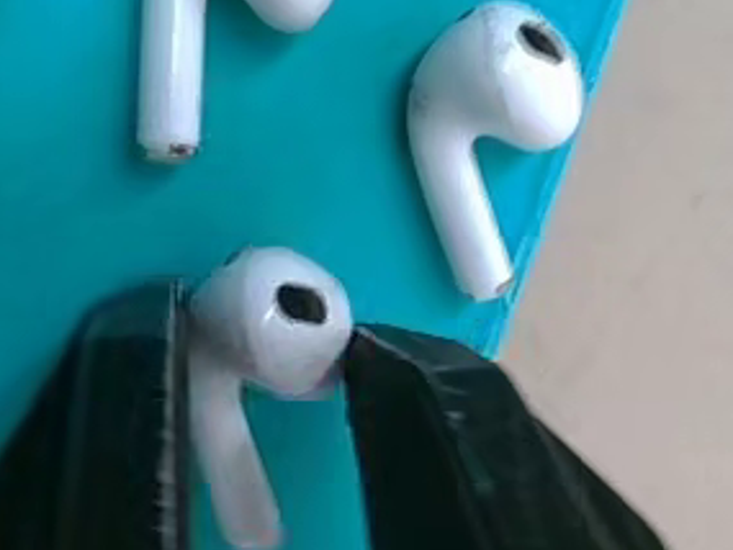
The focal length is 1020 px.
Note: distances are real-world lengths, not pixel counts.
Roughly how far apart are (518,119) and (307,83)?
0.023 metres

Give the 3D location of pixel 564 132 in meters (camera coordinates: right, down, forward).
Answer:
(0.021, -0.016, 0.117)

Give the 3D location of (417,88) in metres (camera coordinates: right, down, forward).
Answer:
(0.005, -0.020, 0.114)

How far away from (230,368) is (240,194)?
0.065ft

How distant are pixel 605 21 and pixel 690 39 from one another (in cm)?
1.2

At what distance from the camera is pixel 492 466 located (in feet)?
0.243

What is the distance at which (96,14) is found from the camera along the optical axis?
94mm

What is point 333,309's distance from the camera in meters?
0.097

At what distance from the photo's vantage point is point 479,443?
0.248 feet

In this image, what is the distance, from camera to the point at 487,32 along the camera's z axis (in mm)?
110

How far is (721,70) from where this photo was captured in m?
0.133

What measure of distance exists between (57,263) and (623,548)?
56mm

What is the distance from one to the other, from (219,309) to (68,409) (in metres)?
0.026

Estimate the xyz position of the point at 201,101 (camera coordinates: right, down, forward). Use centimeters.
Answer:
(-1.7, -1.7, 10.1)

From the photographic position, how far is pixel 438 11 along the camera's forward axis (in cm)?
11.5

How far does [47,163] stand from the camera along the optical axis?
0.094 metres

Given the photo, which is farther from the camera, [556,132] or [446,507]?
[556,132]

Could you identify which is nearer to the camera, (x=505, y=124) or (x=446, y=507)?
(x=446, y=507)

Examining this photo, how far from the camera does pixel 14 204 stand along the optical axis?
0.302 ft
